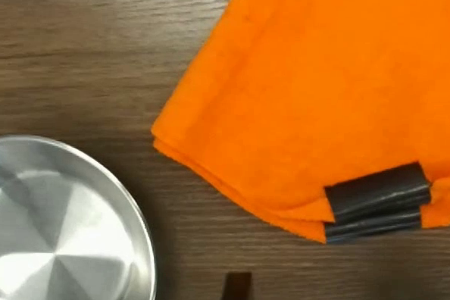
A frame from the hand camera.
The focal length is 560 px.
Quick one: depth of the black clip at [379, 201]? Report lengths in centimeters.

28.0 cm

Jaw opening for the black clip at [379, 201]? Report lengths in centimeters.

3.2 cm

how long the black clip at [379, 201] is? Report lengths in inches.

2.0 in

